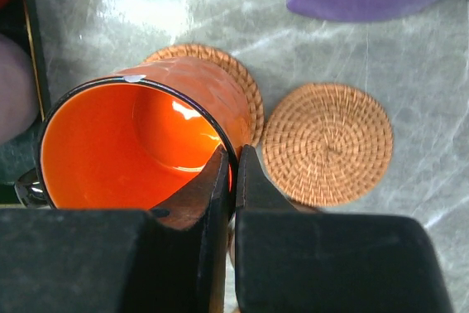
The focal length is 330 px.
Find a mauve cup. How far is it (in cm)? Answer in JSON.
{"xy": [7, 93], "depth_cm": 20.2}
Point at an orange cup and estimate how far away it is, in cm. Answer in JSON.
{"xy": [136, 132], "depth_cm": 19.9}
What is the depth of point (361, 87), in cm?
24.1
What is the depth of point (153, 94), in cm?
19.5
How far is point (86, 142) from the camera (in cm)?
16.0
